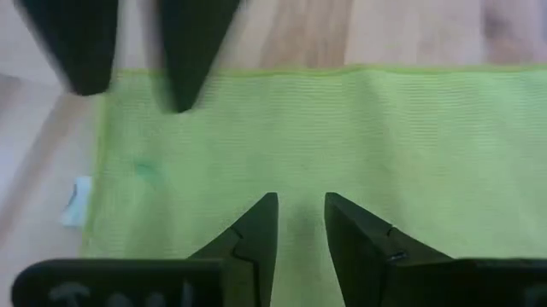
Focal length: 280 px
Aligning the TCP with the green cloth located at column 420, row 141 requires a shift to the right.
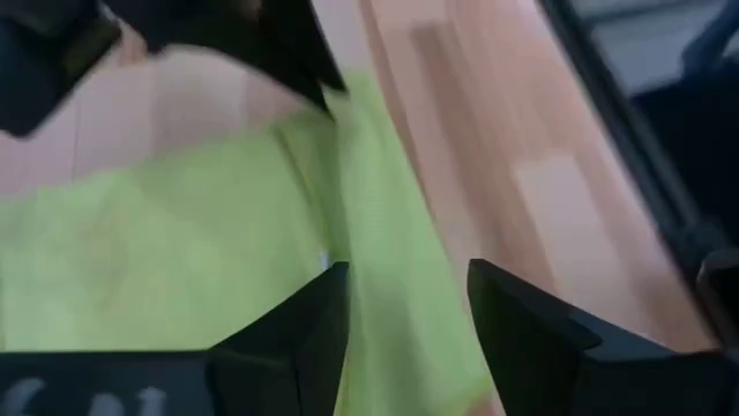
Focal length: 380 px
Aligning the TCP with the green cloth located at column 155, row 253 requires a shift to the left.
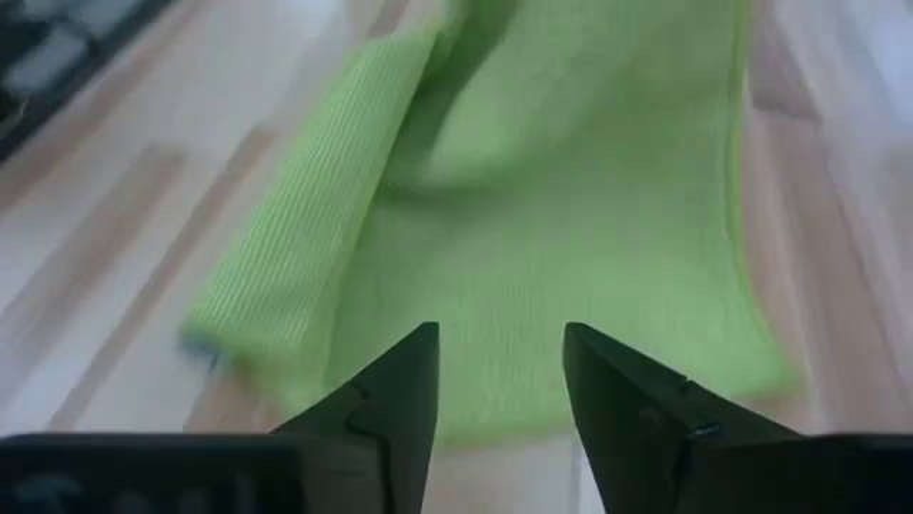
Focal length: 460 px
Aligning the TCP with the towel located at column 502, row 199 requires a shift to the right.
